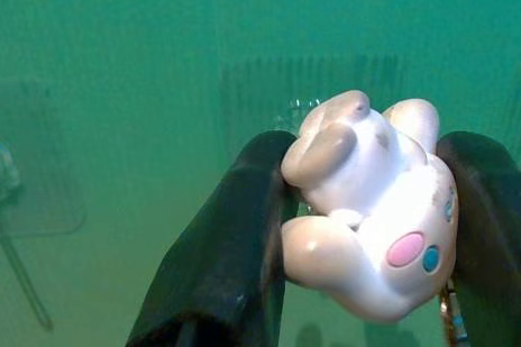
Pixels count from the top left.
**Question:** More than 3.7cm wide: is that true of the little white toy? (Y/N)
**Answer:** N

